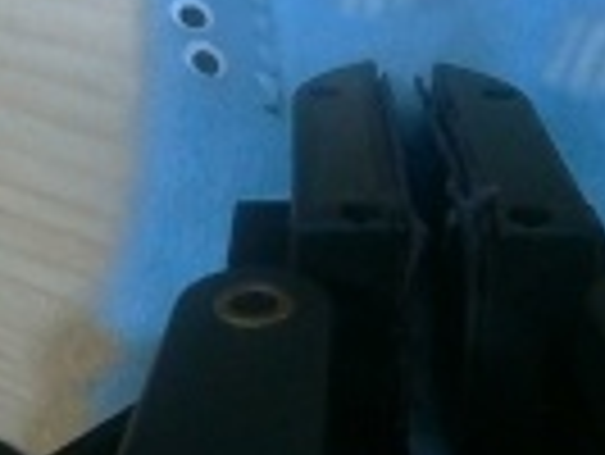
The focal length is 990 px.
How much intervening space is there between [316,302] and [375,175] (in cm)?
1.6

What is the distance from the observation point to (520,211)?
8.1 centimetres

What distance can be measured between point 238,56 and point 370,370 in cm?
5.8

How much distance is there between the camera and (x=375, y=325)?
81 mm

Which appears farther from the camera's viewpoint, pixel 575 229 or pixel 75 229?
pixel 75 229

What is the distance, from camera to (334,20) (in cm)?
12.3

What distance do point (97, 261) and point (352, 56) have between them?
0.154 feet

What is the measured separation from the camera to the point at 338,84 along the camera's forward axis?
0.101 metres

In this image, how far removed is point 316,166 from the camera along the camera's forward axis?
0.087 meters

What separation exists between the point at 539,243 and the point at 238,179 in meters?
0.049

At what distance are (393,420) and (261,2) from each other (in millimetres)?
68

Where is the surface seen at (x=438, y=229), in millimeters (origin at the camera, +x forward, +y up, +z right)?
(92, 0, 13)

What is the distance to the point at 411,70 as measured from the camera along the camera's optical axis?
11.7cm

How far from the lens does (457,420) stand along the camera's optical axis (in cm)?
8.5

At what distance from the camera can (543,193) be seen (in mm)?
82

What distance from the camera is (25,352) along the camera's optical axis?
137 mm

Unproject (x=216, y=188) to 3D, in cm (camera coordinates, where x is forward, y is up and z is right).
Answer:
(11.8, 0.5, -1.0)

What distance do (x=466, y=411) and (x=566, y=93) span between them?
0.050 meters

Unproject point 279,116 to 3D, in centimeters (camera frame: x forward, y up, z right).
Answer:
(12.2, 1.4, -0.3)
